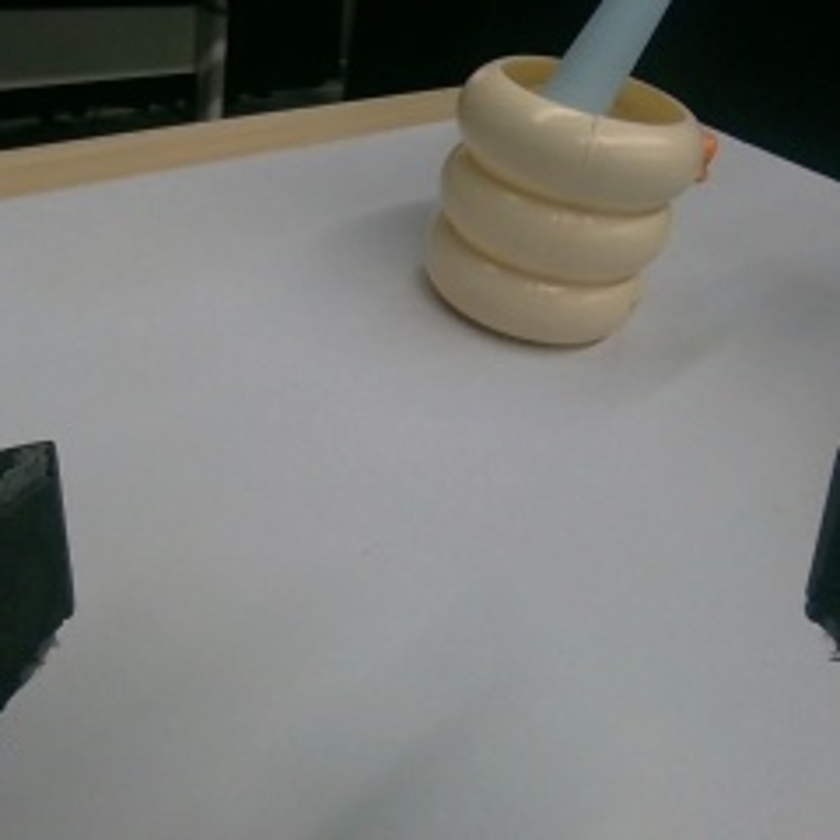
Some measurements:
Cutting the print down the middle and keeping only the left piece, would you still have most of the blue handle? no
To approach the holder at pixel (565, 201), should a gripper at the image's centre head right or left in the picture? right
